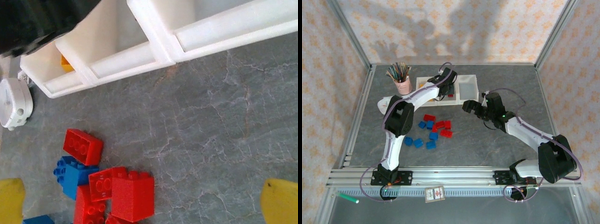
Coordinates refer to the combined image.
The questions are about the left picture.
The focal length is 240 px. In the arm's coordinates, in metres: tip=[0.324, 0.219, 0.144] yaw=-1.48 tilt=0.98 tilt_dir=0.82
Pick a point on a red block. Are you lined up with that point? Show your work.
Red block: pixel (132, 196)
Going straight down, the gripper lands at: (257, 171)
Error right in the picture ≈ -0.106 m
Error up in the picture ≈ -0.026 m
Picture right, in the arm's axes = (cos(yaw), sin(yaw)) = (cos(-1.48), sin(-1.48)) = (0.091, -0.996)
Picture up, in the arm's axes = (-sin(yaw), cos(yaw)) = (0.996, 0.091)
Move = error right · picture right + error up · picture up = -0.106 · (0.091, -0.996) + (-0.026) · (0.996, 0.091) = (-0.036, 0.103) m
Target = tip + move = (0.324, 0.219) + (-0.036, 0.103) = (0.288, 0.322) m
Distance to move = √((-0.036)² + 0.103²) = 0.109 m
Lined up (within 0.02 m)? 0.109 ≥ 0.02, so no
